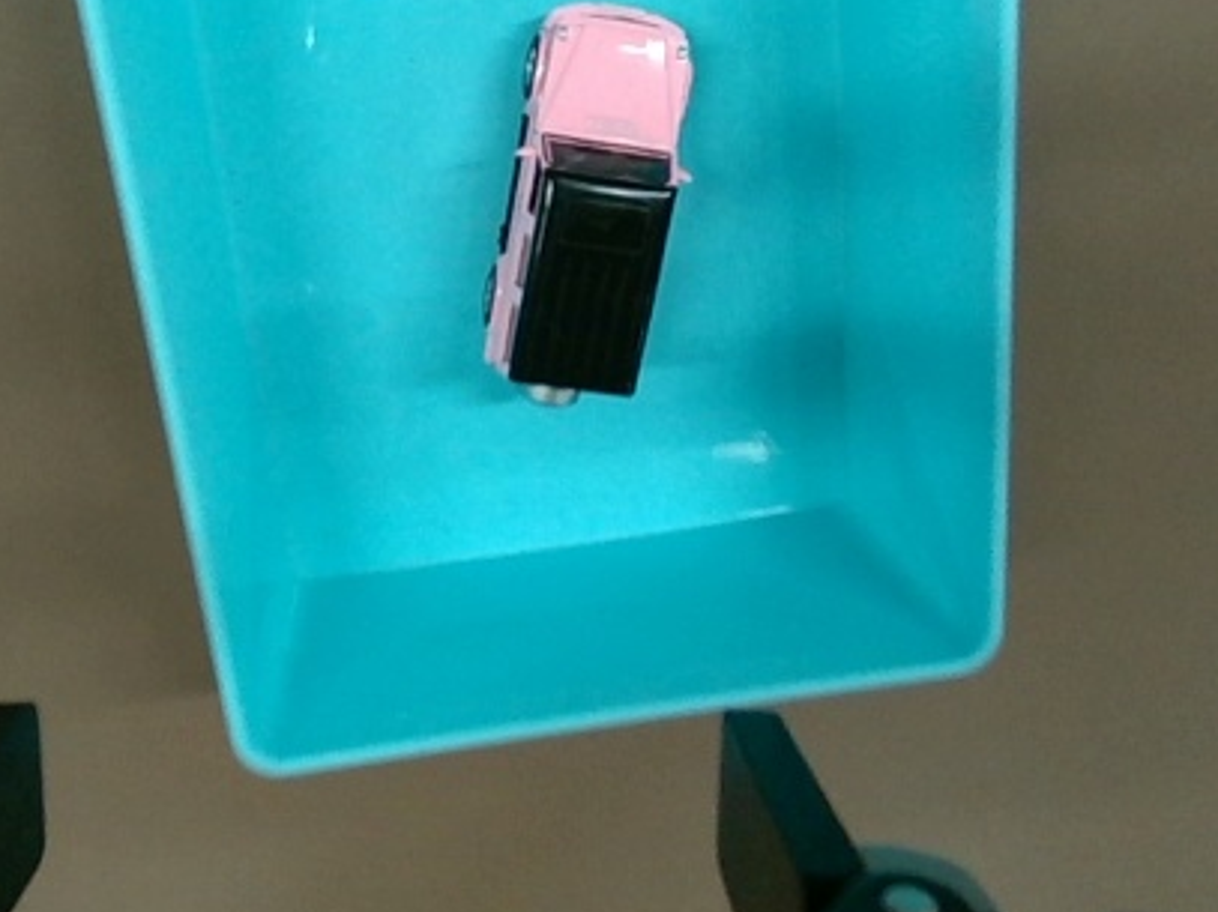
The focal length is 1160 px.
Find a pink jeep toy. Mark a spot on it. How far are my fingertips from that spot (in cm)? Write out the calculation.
Where the fingertips would meet: pixel (391, 737), depth ≈ 16.4 cm
Pink jeep toy: pixel (611, 70), depth ≈ 36.1 cm
Ahead = object depth - fingertip depth = 36.1 - 16.4 = 19.7 cm
Right of the fingertips ≈ 5.6 cm
Down from the fingertips ≈ -13.6 cm
Straight-line distance = √(ahead² + right² + down²) = √(19.7² + 5.6² + (-13.6)²) = 24.6 cm
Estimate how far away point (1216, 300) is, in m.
0.440
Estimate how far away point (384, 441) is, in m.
0.429
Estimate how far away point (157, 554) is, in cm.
43.4
